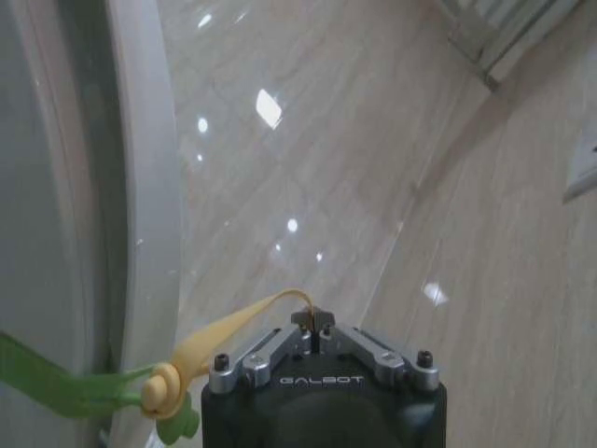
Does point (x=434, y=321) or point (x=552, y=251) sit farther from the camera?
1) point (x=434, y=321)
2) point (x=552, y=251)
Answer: 1)
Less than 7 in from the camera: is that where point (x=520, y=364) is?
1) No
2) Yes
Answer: 1)
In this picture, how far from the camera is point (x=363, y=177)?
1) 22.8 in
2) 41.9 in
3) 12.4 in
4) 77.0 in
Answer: 2)
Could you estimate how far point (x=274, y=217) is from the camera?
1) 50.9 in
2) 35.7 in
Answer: 2)
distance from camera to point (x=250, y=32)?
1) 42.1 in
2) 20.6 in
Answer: 1)
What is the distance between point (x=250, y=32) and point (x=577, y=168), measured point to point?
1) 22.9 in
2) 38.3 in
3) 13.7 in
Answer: 2)
